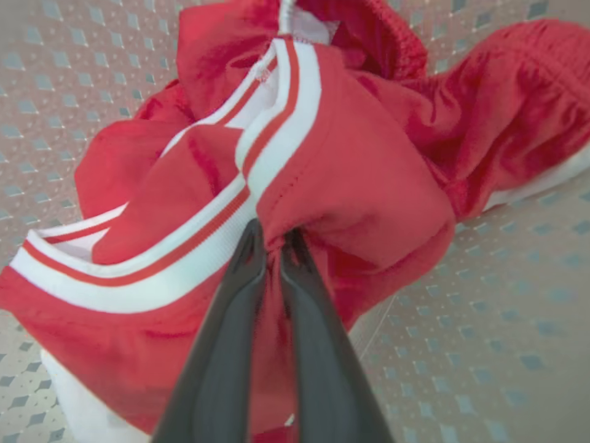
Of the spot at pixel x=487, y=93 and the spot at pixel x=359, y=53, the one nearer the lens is the spot at pixel x=487, y=93.
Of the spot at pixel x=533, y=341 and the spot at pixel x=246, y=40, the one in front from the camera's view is the spot at pixel x=533, y=341.
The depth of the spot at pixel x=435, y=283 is 17.4 cm.
